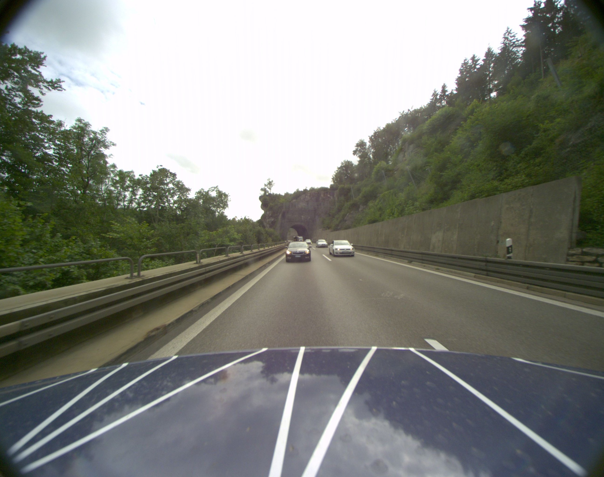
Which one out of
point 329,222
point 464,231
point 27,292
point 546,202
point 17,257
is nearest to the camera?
point 27,292

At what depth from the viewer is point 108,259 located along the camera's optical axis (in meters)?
7.00

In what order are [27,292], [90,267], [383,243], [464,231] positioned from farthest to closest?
[383,243]
[464,231]
[90,267]
[27,292]

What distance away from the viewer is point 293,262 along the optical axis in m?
15.3

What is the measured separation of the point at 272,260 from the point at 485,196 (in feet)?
43.9

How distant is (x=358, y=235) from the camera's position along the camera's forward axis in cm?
2763

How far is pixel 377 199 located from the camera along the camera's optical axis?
41030mm

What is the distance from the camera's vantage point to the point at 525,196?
22.2ft

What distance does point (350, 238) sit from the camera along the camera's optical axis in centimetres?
3207

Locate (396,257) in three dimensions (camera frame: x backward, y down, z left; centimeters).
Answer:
(-1448, 117, -636)

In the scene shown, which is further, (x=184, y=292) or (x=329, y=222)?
(x=329, y=222)

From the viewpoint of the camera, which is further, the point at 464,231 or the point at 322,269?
the point at 322,269

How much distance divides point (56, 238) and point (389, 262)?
15716mm

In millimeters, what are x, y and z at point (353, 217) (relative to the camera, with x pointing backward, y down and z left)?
(-46600, -5063, -11029)

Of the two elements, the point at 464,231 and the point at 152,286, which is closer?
the point at 152,286

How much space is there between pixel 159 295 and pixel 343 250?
54.3ft

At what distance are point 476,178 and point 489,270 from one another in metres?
8.71

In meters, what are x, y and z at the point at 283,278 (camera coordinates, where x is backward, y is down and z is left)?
(-9.23, 1.63, 0.84)

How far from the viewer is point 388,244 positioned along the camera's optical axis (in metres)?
17.5

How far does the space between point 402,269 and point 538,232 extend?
5.22m

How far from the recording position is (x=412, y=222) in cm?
1392

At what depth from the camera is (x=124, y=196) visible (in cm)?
3025

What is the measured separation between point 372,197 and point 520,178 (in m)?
33.4
